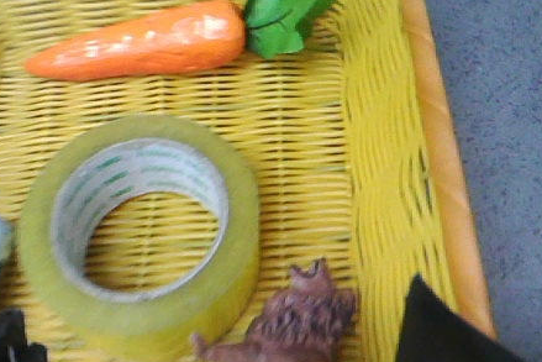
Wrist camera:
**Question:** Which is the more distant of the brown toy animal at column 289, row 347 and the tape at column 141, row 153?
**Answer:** the tape

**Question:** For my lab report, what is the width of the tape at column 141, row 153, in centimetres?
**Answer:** 10.8 cm

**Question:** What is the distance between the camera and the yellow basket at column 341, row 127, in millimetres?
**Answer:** 344 mm

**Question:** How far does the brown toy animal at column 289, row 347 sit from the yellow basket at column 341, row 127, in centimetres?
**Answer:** 14.0 cm

